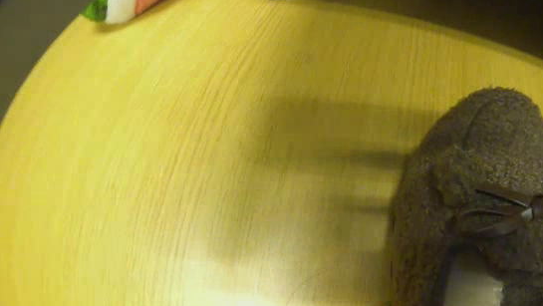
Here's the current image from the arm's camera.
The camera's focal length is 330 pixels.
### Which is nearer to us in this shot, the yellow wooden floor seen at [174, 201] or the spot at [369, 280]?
the spot at [369, 280]

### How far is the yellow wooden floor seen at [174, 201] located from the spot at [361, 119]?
12.6 cm

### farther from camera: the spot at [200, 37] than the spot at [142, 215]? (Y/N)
Y

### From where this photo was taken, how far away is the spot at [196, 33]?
23.8 cm

